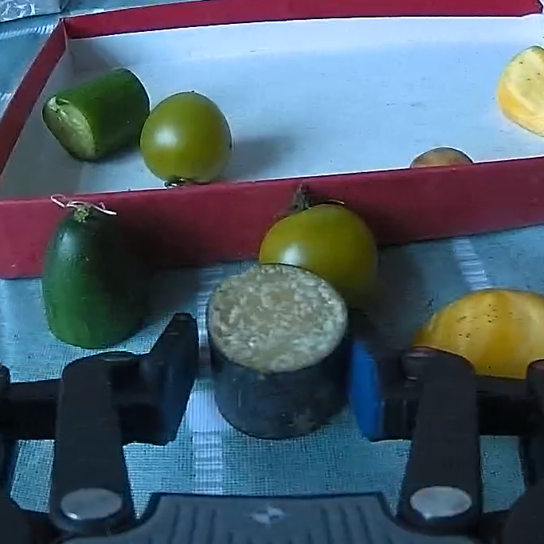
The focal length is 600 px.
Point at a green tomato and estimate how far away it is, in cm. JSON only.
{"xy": [322, 241], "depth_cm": 16.5}
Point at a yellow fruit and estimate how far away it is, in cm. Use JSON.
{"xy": [498, 333], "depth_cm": 14.2}
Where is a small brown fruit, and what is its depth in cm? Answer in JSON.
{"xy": [442, 158], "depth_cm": 20.2}
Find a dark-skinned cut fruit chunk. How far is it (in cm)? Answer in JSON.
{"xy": [279, 349], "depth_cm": 12.8}
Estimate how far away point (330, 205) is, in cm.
17.5
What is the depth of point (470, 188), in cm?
19.1
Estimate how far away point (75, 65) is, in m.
0.330
